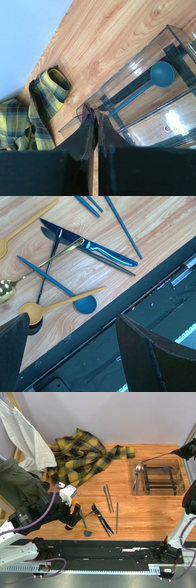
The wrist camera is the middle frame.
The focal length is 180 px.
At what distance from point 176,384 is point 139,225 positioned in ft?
1.234

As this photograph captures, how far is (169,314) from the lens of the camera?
409 millimetres

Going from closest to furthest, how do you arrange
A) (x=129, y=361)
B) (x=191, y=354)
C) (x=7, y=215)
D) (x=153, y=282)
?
(x=191, y=354) → (x=129, y=361) → (x=7, y=215) → (x=153, y=282)

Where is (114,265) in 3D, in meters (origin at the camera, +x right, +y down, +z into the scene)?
(0.033, -0.059, 0.369)

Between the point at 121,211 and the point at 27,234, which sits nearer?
the point at 27,234

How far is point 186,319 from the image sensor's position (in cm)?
42.0

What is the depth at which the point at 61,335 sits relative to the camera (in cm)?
34.2

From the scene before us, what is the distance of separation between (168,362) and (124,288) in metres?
0.314

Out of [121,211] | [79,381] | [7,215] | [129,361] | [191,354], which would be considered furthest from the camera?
[121,211]

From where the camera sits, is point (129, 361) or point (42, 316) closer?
point (129, 361)

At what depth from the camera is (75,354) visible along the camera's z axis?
0.351 metres

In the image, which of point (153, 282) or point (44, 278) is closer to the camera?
point (44, 278)

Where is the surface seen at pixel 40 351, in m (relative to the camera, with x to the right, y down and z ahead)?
(-0.111, 0.112, 0.330)

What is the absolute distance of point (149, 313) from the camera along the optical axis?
0.397 meters

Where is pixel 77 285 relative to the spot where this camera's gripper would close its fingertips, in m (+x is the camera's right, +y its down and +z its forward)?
(-0.019, -0.038, 0.205)

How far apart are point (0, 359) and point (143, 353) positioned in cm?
7.4

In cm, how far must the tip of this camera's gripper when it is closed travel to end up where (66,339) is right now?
22.6

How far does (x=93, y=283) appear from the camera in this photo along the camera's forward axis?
36.3 cm

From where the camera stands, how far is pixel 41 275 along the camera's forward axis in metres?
0.321

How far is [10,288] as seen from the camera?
11.53 inches

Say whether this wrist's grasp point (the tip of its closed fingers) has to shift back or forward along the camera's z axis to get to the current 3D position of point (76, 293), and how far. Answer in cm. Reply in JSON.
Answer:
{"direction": "forward", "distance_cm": 20.4}

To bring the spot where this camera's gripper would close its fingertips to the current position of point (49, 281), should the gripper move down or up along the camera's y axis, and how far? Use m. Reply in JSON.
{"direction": "up", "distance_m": 0.045}

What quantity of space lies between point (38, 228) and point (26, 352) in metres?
0.240

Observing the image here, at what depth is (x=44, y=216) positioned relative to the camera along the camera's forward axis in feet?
1.093

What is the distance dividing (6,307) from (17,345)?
232 mm

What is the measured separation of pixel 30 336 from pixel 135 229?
30.9cm

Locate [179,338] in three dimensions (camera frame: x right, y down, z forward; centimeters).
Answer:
(17.7, 9.8, 41.5)
